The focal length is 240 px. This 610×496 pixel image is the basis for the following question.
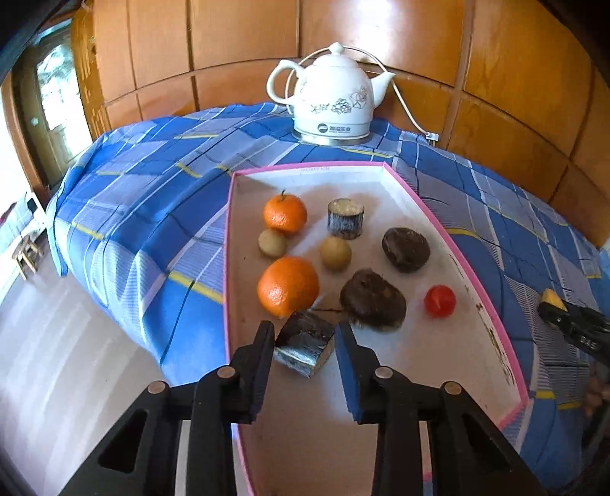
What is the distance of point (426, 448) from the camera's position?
0.101 metres

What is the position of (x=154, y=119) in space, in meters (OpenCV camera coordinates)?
(-0.522, -0.514, 0.577)

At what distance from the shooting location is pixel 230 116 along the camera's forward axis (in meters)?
0.532

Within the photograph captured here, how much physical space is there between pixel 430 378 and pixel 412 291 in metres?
0.074

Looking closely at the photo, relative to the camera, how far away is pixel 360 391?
6.9cm

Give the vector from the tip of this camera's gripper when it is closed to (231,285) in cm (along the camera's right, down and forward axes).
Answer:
(-5.1, -2.1, 3.3)

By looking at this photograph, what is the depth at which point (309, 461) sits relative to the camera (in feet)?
0.335

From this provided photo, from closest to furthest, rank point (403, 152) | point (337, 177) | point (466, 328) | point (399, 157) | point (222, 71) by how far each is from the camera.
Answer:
point (466, 328)
point (337, 177)
point (399, 157)
point (403, 152)
point (222, 71)

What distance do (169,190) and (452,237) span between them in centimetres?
35.1

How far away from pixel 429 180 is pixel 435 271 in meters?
0.188

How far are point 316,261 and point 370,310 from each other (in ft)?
0.253

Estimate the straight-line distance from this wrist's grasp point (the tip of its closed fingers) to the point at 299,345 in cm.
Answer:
1.4

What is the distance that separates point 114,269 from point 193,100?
28.43 inches

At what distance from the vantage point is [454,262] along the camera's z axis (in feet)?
0.575

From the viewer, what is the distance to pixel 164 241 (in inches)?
7.79

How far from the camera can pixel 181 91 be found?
57.1cm

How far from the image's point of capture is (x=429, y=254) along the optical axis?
0.185 meters

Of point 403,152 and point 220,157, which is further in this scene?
point 403,152

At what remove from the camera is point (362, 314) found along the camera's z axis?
0.134m

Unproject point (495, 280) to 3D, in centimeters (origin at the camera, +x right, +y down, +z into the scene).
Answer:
(18.0, 1.3, 16.5)

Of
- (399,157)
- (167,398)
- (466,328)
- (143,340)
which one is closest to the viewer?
(167,398)

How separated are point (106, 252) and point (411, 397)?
0.306 metres

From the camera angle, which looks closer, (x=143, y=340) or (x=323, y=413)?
(x=323, y=413)

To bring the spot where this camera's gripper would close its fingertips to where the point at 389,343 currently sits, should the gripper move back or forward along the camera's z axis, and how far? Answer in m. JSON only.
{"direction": "forward", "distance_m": 0.021}

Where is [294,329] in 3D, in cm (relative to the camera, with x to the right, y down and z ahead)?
(-0.5, 3.4, 12.1)

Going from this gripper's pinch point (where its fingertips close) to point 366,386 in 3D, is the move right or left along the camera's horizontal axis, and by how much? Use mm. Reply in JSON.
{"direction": "right", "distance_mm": 22}

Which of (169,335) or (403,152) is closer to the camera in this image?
(169,335)
